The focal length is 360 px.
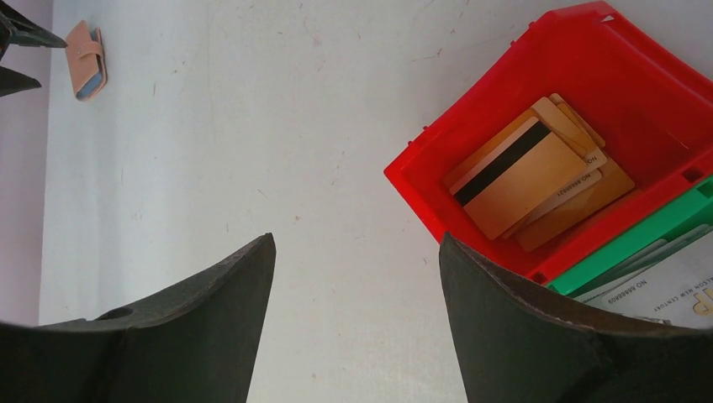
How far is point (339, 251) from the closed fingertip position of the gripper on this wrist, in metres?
0.214

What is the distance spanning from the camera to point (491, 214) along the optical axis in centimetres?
28.1

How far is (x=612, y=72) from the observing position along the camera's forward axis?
0.789ft

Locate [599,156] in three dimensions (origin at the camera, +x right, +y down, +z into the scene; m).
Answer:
(0.167, -0.031, 0.251)

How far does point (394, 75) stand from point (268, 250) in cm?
25.5

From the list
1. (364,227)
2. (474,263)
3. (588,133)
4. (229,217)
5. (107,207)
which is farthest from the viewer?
(107,207)

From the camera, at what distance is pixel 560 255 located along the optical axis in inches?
7.94

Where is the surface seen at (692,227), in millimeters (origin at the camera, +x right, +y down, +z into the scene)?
(209, 17, 225)

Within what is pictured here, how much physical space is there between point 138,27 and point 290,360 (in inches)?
20.95

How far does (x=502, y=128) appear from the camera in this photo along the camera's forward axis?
287 mm

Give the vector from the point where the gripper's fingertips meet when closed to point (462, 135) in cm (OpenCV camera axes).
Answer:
(7.6, -6.5, 11.2)

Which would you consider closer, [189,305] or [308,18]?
[189,305]

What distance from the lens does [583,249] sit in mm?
197

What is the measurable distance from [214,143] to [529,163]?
1.181 feet

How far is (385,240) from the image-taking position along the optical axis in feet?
1.108

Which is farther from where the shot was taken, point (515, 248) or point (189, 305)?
point (515, 248)

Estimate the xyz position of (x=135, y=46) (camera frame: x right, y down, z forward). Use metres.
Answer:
(-0.340, -0.236, 0.545)

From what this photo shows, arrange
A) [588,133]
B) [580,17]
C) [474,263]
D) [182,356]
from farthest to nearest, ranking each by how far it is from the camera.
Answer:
[588,133], [580,17], [474,263], [182,356]

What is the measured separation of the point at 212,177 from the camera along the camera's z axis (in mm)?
451

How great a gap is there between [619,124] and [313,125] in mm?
267

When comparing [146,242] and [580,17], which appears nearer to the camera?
[580,17]

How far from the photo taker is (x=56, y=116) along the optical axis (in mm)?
651

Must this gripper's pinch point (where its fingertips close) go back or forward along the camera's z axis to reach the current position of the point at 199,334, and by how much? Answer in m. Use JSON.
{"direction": "back", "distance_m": 0.071}

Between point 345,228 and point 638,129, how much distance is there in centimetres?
24.6

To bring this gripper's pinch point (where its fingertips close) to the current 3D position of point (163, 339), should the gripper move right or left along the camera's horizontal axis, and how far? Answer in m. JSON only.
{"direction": "left", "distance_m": 0.033}

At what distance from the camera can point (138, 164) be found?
0.526 m

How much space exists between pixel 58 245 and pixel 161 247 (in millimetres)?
288
